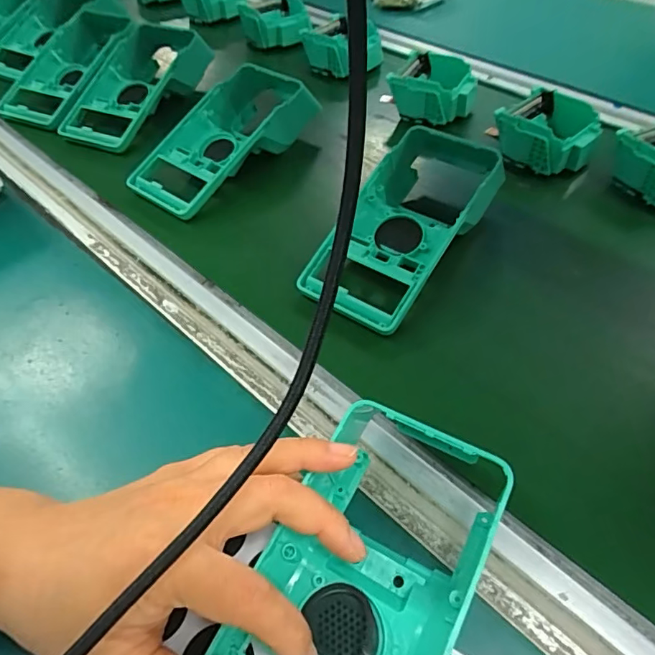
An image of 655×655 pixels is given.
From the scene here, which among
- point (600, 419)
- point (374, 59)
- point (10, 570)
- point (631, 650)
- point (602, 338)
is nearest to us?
point (10, 570)

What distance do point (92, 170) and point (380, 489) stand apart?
41.8 centimetres

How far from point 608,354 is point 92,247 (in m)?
0.39

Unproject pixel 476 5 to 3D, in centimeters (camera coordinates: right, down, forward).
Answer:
(20.6, -44.6, 69.5)

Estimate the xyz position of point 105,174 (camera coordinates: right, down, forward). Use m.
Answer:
(-0.214, -0.148, 0.484)

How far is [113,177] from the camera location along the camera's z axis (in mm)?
479

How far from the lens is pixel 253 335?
1.115ft

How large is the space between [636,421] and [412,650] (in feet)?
0.63

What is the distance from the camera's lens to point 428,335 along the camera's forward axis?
0.34m

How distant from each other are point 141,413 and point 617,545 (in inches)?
10.93

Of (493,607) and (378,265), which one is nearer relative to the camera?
(493,607)

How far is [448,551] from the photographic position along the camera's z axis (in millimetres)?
249

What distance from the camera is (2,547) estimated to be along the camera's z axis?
0.20m

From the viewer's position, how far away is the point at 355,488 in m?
0.27

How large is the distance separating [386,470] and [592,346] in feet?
0.55

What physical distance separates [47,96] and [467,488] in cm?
58.4

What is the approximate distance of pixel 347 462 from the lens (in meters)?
0.22

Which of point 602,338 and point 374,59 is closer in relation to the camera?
point 602,338

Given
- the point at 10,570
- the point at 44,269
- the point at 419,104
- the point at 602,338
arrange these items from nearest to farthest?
the point at 10,570 < the point at 602,338 < the point at 44,269 < the point at 419,104

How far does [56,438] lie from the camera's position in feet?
0.98

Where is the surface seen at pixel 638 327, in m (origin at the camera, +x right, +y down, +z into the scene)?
(0.208, 0.000, 0.335)

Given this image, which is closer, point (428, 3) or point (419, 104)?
point (419, 104)

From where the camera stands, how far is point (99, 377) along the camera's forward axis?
12.78 inches
